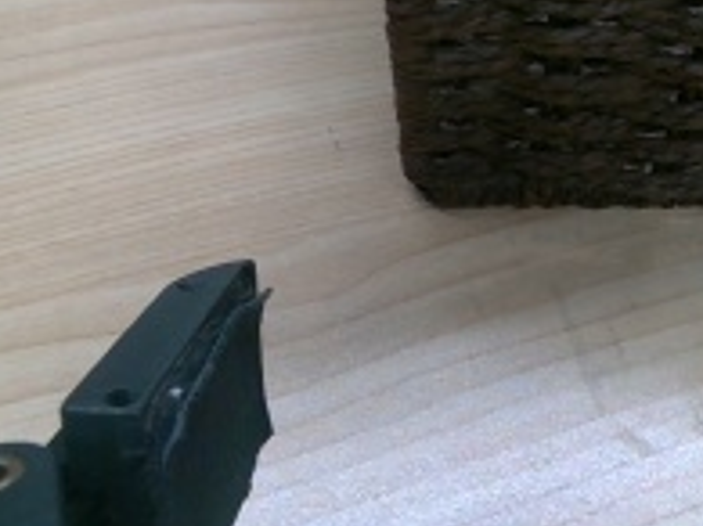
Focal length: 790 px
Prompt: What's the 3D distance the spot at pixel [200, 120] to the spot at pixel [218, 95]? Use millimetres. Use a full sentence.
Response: The actual distance between the spot at pixel [200, 120] and the spot at pixel [218, 95] is close to 10mm.

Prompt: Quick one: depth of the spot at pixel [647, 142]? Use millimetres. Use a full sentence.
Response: The z-distance from the camera to the spot at pixel [647, 142] is 172mm.

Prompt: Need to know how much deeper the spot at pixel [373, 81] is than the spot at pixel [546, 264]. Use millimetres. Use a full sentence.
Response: Along the viewing axis, the spot at pixel [373, 81] lies beyond the spot at pixel [546, 264] by 37mm.

